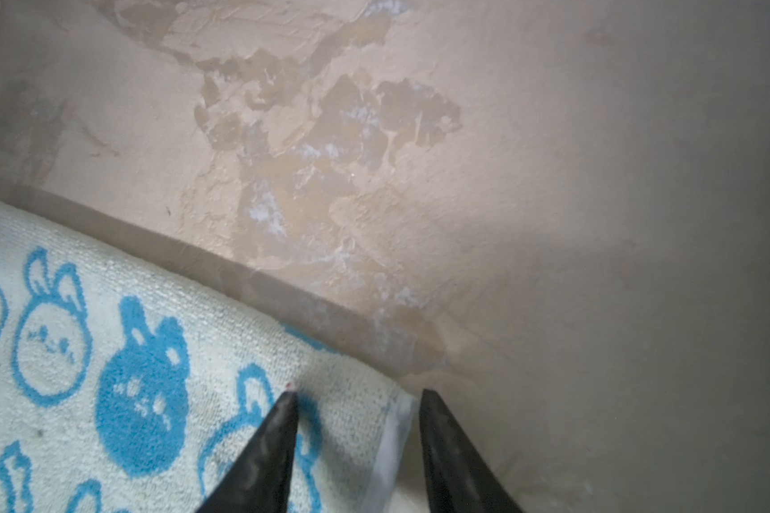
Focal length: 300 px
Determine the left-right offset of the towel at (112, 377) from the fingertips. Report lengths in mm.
Close to 107 mm left.
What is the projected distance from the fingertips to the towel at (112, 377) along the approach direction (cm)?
Close to 3 cm.
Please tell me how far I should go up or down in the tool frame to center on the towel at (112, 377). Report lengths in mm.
It's 22 mm down.
